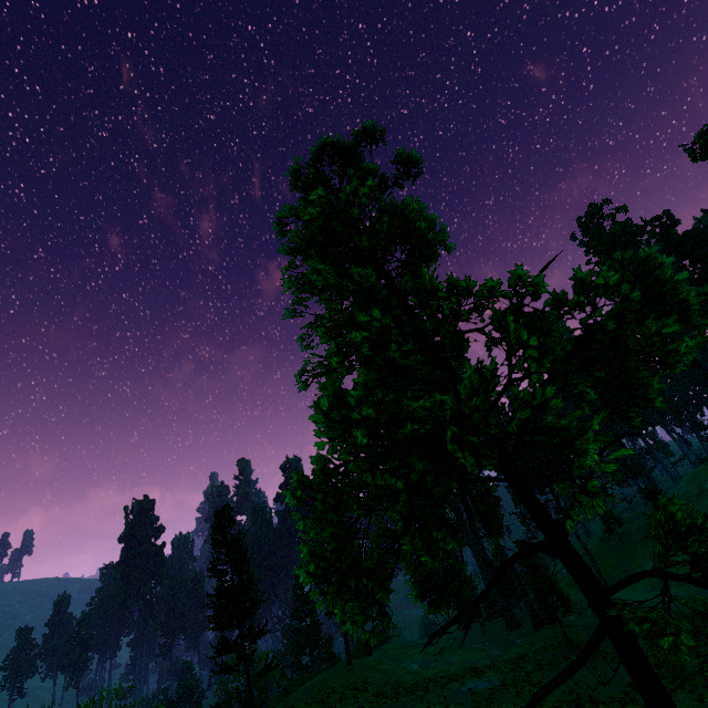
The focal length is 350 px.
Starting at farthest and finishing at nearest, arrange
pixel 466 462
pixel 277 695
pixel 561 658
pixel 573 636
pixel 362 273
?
pixel 277 695 → pixel 573 636 → pixel 561 658 → pixel 362 273 → pixel 466 462

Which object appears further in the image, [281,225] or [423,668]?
[423,668]

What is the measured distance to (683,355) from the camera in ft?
16.2

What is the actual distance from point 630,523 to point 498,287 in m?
74.7

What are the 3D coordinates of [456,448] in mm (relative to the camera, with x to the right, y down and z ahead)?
(1205, 1114, 4168)

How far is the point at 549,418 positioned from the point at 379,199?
579cm

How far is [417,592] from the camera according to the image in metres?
8.81

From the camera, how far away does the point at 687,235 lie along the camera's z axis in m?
49.8

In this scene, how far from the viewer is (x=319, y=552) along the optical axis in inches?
207

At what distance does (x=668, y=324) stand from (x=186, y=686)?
108596 millimetres

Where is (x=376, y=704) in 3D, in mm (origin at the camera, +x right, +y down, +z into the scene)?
(1714, 26457, 26750)

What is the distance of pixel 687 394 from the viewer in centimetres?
7344

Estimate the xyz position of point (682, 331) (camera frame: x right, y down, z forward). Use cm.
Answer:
(580, -40, 626)

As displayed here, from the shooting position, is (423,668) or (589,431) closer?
(589,431)

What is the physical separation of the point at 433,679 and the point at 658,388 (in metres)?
34.1

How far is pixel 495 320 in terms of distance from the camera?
5.41 m

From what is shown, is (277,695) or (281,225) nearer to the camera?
(281,225)

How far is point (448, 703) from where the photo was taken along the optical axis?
25.3 m

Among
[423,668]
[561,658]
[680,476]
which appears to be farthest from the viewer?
[680,476]

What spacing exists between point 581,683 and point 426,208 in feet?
101

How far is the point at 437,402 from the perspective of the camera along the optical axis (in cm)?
451

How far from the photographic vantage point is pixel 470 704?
2438 cm

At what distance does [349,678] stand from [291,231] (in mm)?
37003
